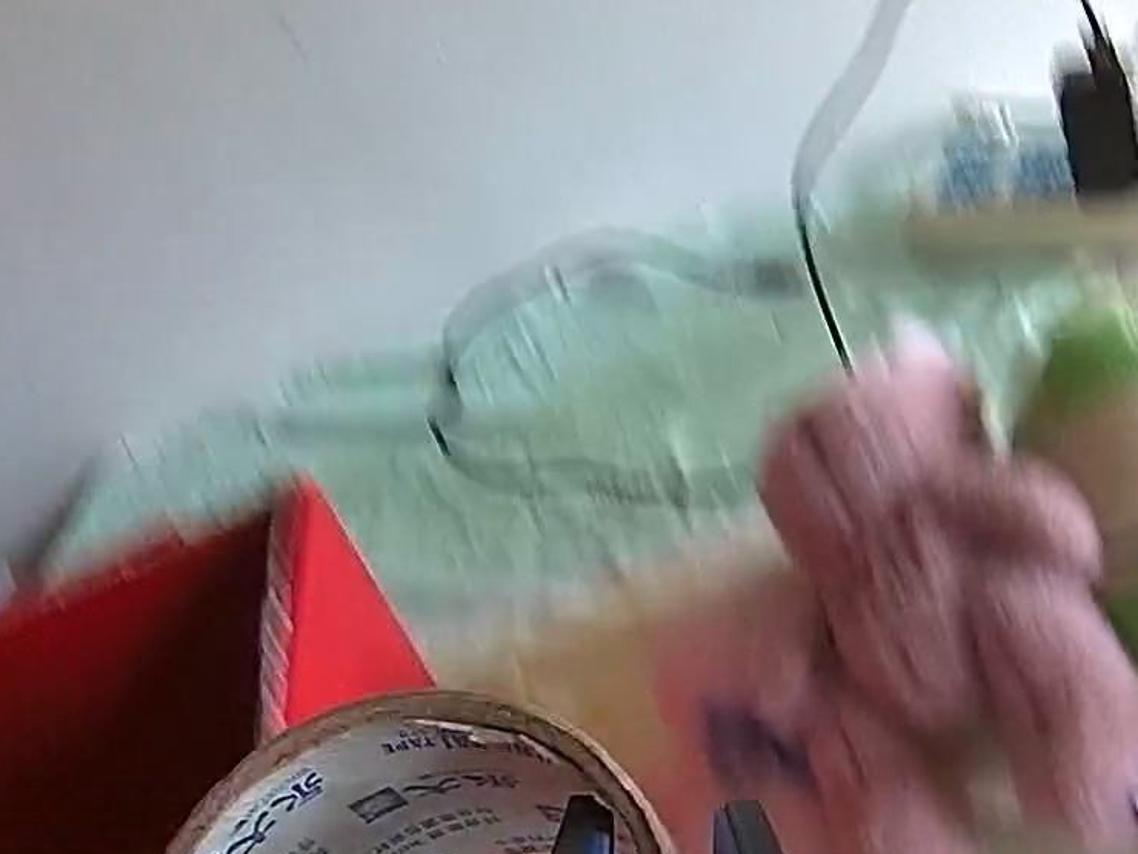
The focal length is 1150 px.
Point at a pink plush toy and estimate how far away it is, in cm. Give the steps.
Position in the image: (952, 568)
Edges: (763, 715), (1093, 581)
Apparent size = √((1093 - 763)² + (715 - 581)²) = 356 px
True size ≈ 8.6 cm
Distance from the camera = focal length · true size / apparent size = 1150 · 8.6 / 356 = 27.8 cm
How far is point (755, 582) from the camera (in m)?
0.320
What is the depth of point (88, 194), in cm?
65.1
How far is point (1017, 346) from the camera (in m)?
0.488
